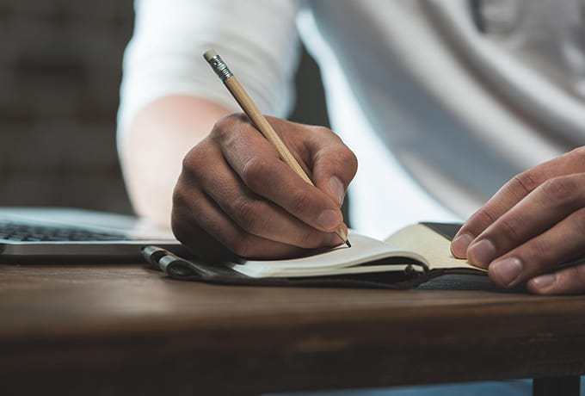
The width of the pencil at x=260, y=120 is 0.6cm.
